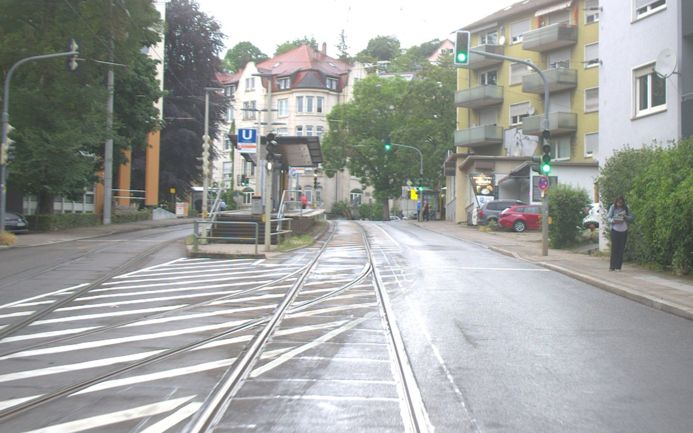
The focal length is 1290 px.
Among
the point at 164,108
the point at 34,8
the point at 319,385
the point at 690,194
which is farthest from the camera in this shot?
the point at 164,108

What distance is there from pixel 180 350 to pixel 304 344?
59.0 inches

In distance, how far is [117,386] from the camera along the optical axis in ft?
34.0

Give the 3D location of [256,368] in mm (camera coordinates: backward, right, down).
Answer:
(-11938, -837, 1397)

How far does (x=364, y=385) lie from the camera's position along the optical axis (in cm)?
1069

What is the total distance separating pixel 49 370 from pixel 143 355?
137 centimetres

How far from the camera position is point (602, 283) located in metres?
25.3

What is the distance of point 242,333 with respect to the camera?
14.9 metres

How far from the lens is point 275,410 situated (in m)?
9.32

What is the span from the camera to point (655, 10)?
36318mm

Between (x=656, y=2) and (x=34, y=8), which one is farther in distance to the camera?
(x=34, y=8)

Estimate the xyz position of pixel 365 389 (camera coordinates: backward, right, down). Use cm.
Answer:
(-1025, 15, 137)

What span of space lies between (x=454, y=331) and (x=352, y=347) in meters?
2.12

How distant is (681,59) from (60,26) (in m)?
28.9

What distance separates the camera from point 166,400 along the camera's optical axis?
962cm

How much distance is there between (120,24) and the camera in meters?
58.6

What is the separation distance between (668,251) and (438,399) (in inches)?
790

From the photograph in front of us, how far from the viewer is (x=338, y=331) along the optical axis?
15056mm

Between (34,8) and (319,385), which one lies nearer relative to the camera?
(319,385)

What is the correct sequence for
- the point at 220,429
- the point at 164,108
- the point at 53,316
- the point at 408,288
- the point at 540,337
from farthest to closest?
the point at 164,108 > the point at 408,288 > the point at 53,316 > the point at 540,337 > the point at 220,429

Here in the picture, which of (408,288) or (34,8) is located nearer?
(408,288)

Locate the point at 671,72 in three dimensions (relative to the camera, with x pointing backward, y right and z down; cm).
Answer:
(-3309, 834, -367)

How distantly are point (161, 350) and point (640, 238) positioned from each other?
20973mm
